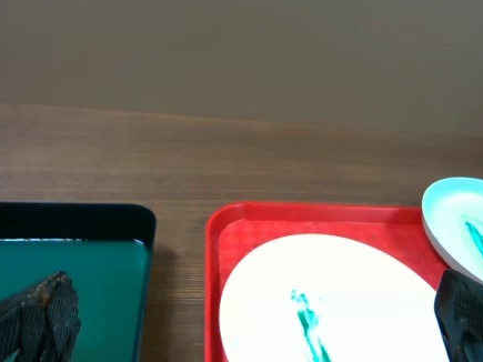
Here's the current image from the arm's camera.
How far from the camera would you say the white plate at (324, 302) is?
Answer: Close to 29.9 centimeters.
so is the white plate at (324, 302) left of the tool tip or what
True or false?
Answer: false
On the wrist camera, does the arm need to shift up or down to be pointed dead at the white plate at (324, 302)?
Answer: Nudge it down.
